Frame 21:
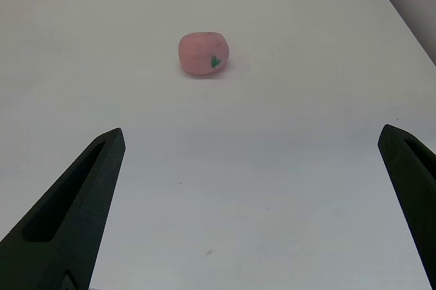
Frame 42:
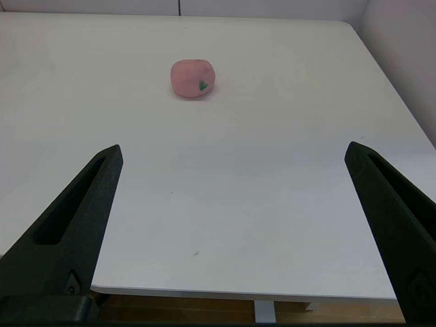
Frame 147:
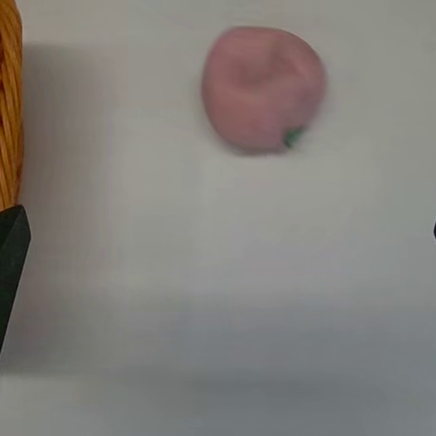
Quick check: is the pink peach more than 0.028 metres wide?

yes

